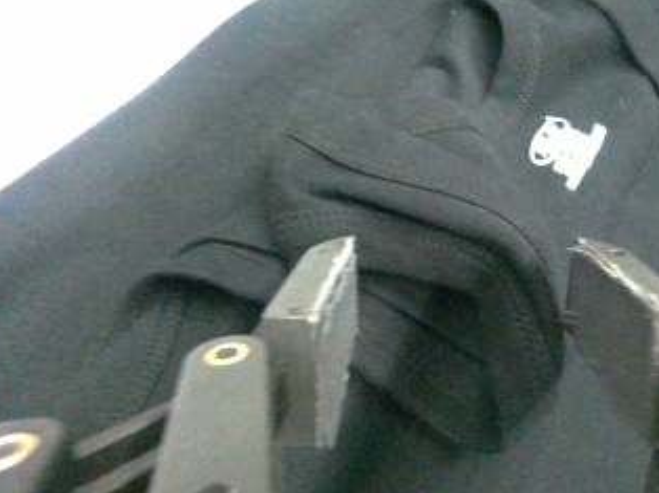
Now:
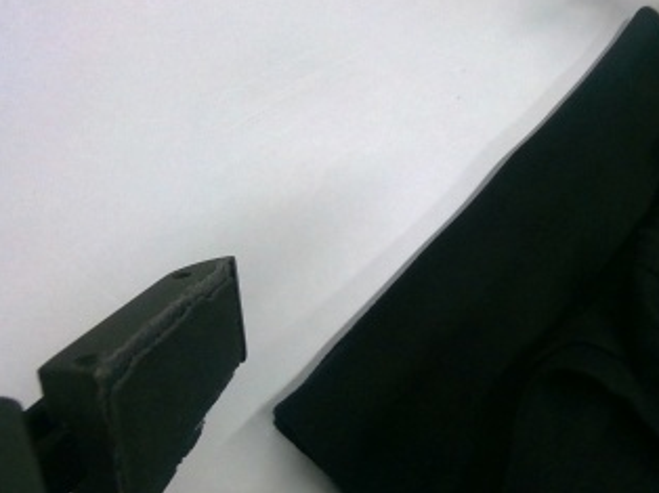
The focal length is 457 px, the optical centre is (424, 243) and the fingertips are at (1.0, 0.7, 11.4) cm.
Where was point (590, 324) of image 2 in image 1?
[237, 217]
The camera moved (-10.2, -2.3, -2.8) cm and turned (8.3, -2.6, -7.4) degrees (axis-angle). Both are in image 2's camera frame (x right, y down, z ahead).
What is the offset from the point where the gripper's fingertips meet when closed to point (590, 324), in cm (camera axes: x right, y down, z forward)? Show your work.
Match in image 1: (237, 217)
Lens distortion: small
Corrected for the turn = (237, 217) rotated by (-8.3, 2.6, 7.4) degrees = (262, 261)
Shift in x = 262 - 590 = -328 px
Pixels from centre = 262 - 424 = -162 px
Depth = (focal length × move right - pixels from centre × move ahead) / shift = (457 × (-10.2) - (-162) × (-2.8)) / (-328) = (-4661.4 - 453.6) / (-328) = -5115 / (-328) = 15.6 cm
Right of the camera = (x - centre x) × depth / focal length = (590 - 424) × 15.6 / 457 = 5.7 cm
Down from the camera = (y - centre y) × depth / focal length = (324 - 243) × 15.6 / 457 = 2.8 cm
From the fingertips = (right, down, depth) - fingertips = (5.7, 2.8, 15.6) - (1.0, 0.7, 11.4) = (4.7, 2.1, 4.2) cm
Between the fingers? no
